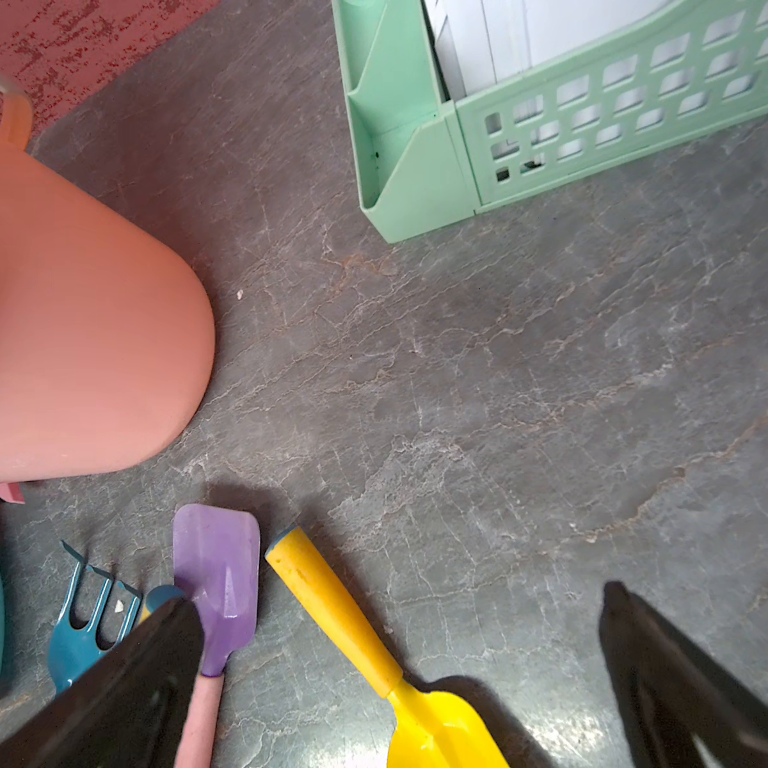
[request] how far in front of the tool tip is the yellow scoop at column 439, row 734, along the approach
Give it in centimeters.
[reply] 6.7
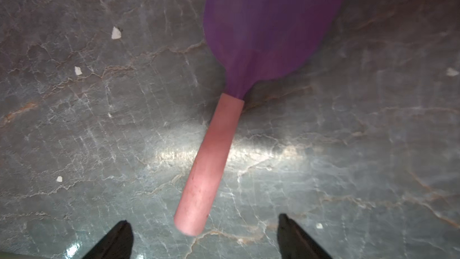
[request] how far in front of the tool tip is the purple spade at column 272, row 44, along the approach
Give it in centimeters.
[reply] 6.6
